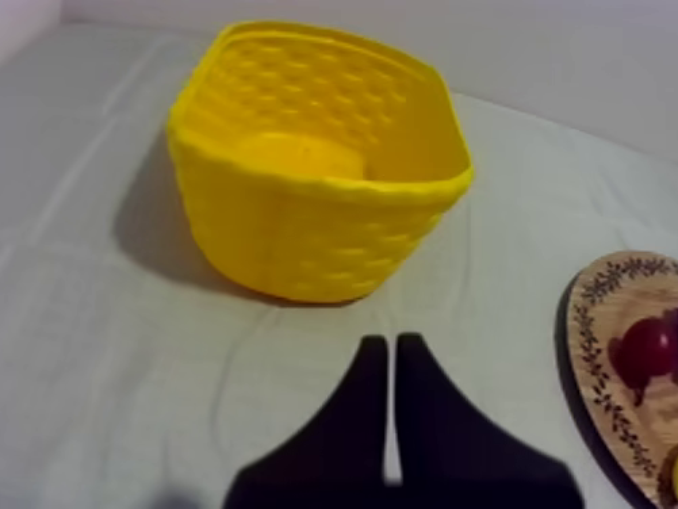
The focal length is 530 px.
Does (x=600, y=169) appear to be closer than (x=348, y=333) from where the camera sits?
No

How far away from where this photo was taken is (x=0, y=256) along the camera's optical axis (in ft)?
1.085

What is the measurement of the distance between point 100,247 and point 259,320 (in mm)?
135

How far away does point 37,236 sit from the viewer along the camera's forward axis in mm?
352

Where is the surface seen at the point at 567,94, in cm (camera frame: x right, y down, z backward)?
(31.9, -22.9, -66.4)

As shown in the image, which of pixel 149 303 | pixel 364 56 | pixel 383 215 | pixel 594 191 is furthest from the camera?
pixel 594 191

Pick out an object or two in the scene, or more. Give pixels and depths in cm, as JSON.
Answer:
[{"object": "small red fruit", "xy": [647, 353], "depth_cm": 34.3}]

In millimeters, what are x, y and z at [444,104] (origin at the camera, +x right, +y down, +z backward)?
(81, -118, -393)

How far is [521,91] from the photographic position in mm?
671

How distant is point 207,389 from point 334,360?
0.085m

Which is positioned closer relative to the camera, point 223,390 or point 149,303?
point 223,390

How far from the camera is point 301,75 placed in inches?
17.71

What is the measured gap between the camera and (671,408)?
1.156 feet

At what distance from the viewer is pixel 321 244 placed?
307mm

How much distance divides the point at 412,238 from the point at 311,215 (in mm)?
74

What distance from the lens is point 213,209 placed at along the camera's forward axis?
30.1cm

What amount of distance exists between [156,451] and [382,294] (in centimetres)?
20.1

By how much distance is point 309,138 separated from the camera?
48.9 centimetres
